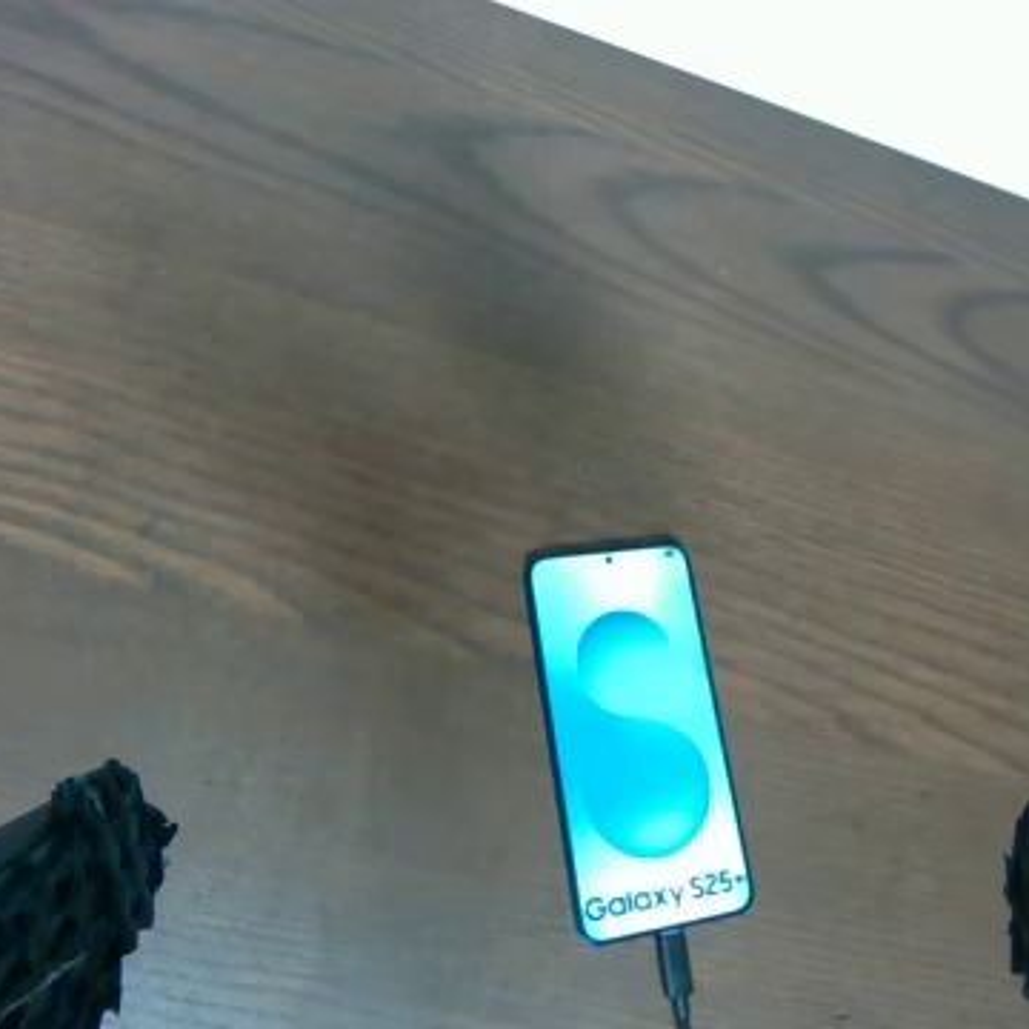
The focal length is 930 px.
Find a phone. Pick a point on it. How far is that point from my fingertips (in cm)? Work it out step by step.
Where the fingertips would meet: at (575, 843), depth ≈ 9.5 cm
Phone: at (655, 856), depth ≈ 37.6 cm
Ahead = object depth - fingertip depth = 37.6 - 9.5 = 28.1 cm
Right of the fingertips ≈ 3.0 cm
Down from the fingertips ≈ 10.4 cm
Distance = √(ahead² + right² + down²) = √(28.1² + 3.0² + 10.4²) = 30.1 cm
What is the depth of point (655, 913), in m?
0.369
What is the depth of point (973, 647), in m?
0.456
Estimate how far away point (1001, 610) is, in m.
0.467
